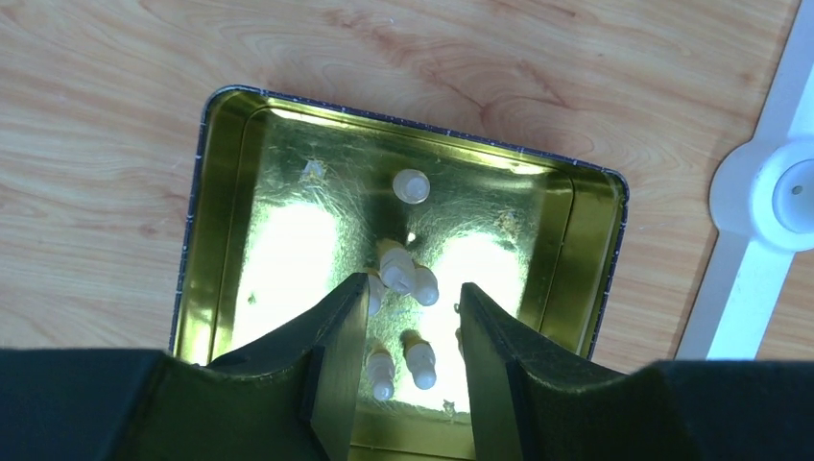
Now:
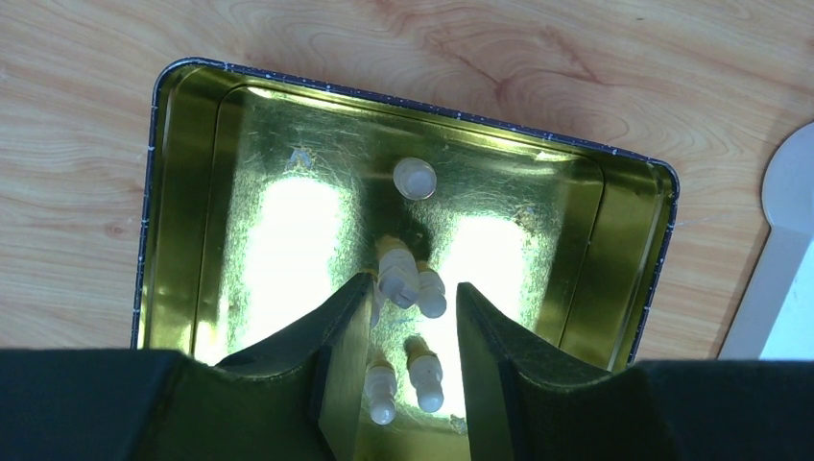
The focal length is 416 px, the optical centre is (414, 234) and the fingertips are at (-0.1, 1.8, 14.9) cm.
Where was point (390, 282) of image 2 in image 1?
[390, 272]
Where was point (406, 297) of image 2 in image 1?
[405, 285]
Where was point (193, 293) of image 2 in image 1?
[216, 287]
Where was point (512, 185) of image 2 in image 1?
[494, 194]
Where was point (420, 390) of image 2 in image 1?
[416, 371]
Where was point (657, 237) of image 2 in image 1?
[613, 235]
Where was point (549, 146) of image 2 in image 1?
[526, 160]
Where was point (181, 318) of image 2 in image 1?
[206, 310]
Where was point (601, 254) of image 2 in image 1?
[572, 254]
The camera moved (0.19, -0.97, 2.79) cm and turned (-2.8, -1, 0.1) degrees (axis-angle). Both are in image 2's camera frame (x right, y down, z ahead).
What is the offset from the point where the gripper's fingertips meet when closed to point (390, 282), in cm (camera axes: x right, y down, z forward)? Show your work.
Match in image 1: (390, 272)
Lens distortion: small
With the camera's turn undone = (390, 272) rotated by (2.8, 1, -0.1) degrees = (397, 252)
Disparity in y = 252 - 282 = -30 px
Pixels from centre = 252 - 234 = 18 px
Depth = (focal length · move down - pixels from centre · move ahead) / disparity = (416 · (-0.97) - 18 · 2.79) / (-30) = (-403.52 - 50.22) / (-30) = -453.74 / (-30) = 15.1 cm
Right of the camera = (x - centre x) · depth / focal length = (390 - 414) · 15.1 / 416 = -0.9 cm
Down from the camera = (y - centre y) · depth / focal length = (282 - 234) · 15.1 / 416 = 1.7 cm
From the fingertips = (right, down, depth) - fingertips = (-0.9, 1.7, 15.1) - (-0.1, 1.8, 14.9) = (-0.8, -0.1, 0.2) cm
Would the fingertips close on that exact spot? yes
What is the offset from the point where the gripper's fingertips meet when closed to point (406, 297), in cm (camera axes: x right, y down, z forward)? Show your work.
Match in image 1: (405, 285)
Lens distortion: small
With the camera's turn undone = (405, 285) rotated by (2.8, 1, -0.1) degrees = (412, 264)
Disparity in y = 264 - 297 = -33 px
Pixels from centre = 264 - 234 = 30 px
Depth = (focal length · move down - pixels from centre · move ahead) / disparity = (416 · (-0.97) - 30 · 2.79) / (-33) = (-403.52 - 83.7) / (-33) = -487.22 / (-33) = 14.8 cm
Right of the camera = (x - centre x) · depth / focal length = (406 - 414) · 14.8 / 416 = -0.3 cm
Down from the camera = (y - centre y) · depth / focal length = (297 - 234) · 14.8 / 416 = 2.2 cm
From the fingertips = (right, down, depth) - fingertips = (-0.3, 2.2, 14.8) - (-0.1, 1.8, 14.9) = (-0.2, 0.4, -0.1) cm
Would the fingertips close on that exact spot? yes
